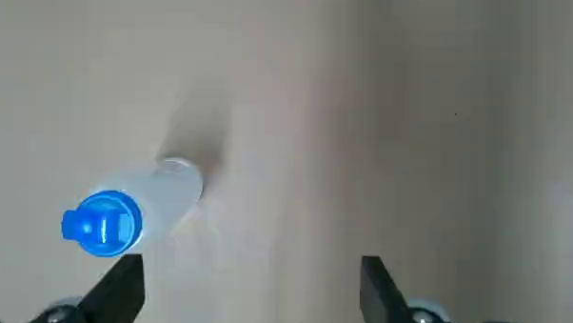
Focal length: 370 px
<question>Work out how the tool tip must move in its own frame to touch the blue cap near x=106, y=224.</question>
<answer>15.0 centimeters to the left, 4.9 centimeters down and 17.8 centimeters forward</answer>
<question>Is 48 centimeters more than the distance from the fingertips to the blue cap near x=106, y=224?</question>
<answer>yep</answer>
